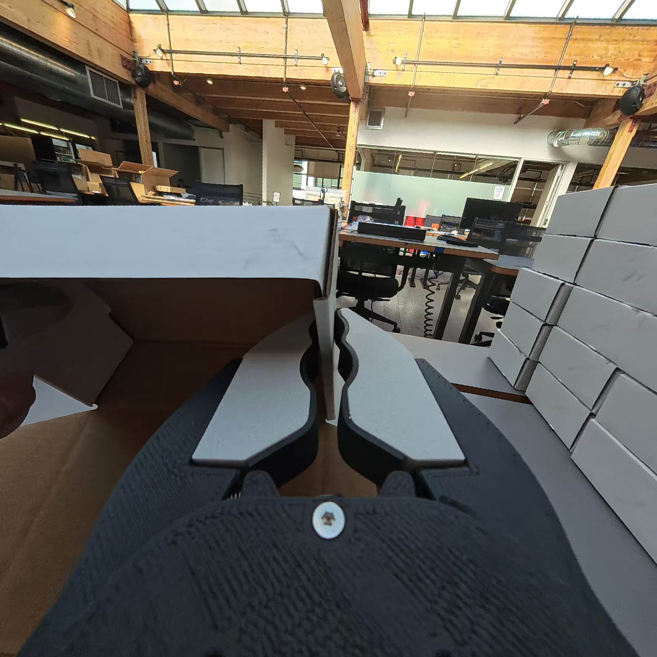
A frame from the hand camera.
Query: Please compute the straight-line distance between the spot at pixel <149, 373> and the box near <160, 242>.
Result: 15.5cm
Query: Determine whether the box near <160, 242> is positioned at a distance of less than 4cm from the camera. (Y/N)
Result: N
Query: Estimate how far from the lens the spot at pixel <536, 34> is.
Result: 451.7cm
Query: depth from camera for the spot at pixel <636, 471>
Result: 22.6cm
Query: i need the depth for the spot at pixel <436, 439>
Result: 6.8cm
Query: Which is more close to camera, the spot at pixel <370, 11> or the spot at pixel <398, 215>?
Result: the spot at pixel <398, 215>
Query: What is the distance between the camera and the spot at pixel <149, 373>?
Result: 21.2cm
